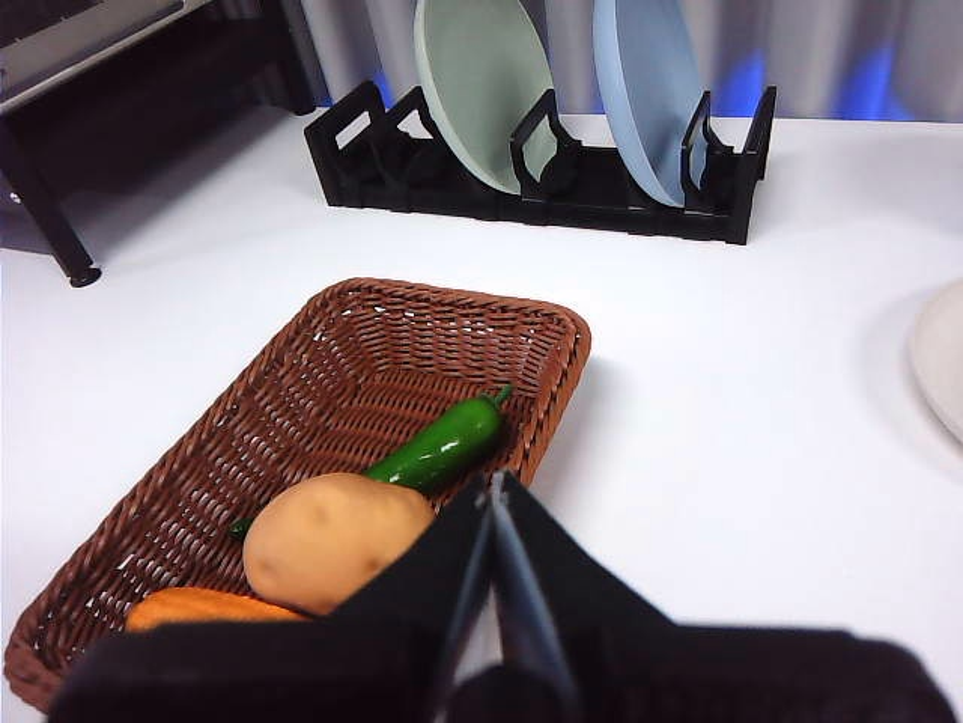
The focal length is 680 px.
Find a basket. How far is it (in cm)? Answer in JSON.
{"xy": [324, 356], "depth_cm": 45.3}
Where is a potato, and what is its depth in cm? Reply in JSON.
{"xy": [334, 539], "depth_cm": 30.1}
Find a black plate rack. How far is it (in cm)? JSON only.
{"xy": [542, 166], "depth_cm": 65.0}
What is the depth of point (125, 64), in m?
0.735
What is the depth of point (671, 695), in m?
0.052
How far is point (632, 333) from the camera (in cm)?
49.0
